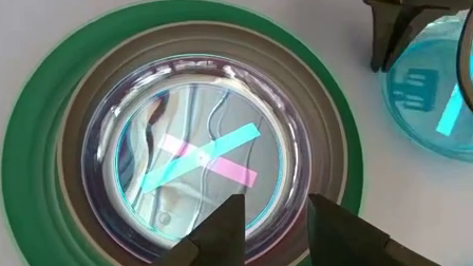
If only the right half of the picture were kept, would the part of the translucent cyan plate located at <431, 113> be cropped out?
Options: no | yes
no
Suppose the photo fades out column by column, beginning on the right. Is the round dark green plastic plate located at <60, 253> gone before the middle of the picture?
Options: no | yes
no
